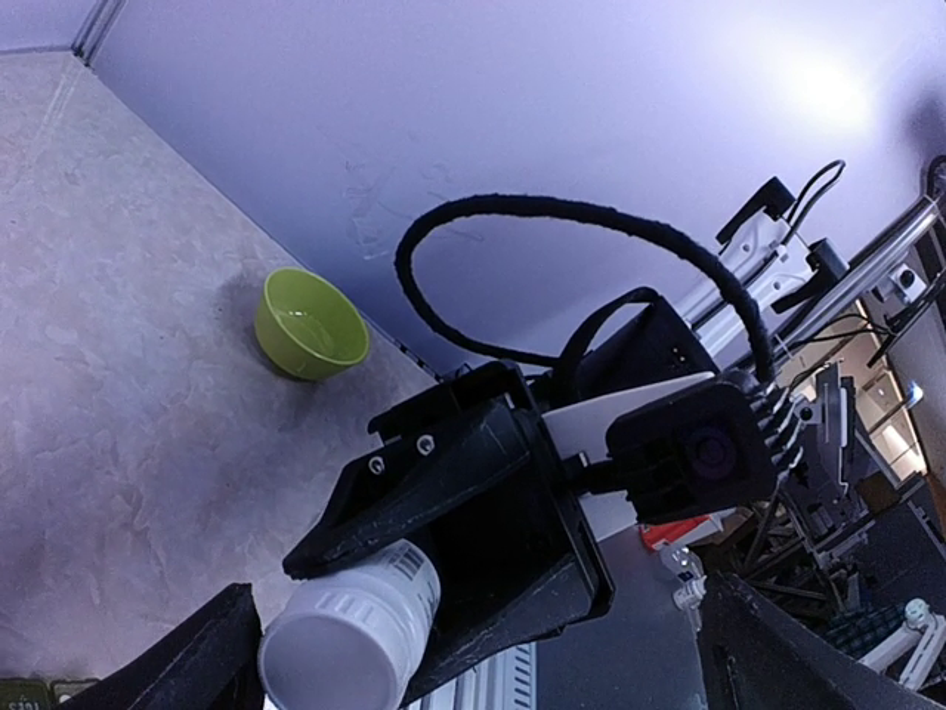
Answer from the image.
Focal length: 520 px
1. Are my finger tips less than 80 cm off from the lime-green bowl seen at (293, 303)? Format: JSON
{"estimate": true}
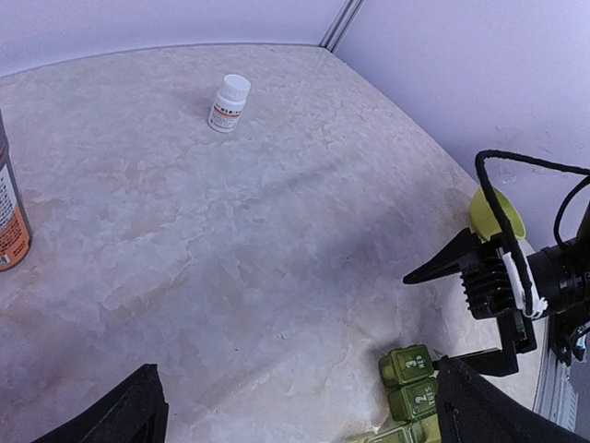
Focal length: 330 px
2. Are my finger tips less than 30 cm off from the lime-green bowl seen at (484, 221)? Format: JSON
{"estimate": false}
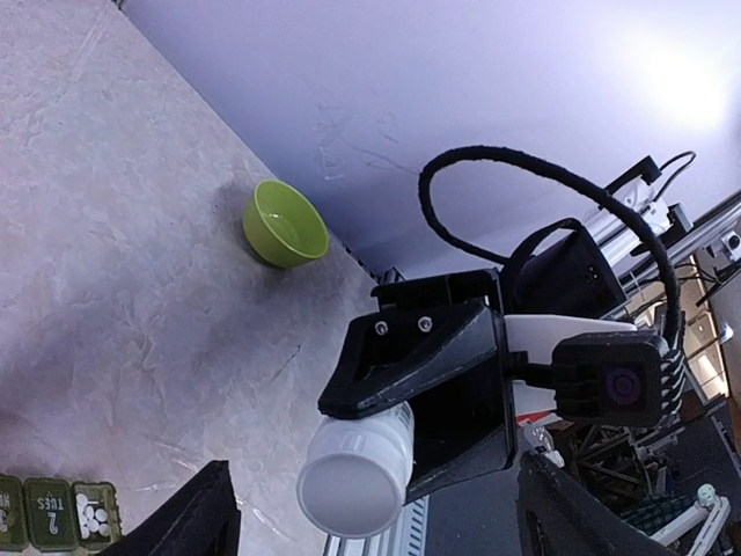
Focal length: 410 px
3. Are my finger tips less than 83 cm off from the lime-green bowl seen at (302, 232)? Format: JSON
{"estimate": true}
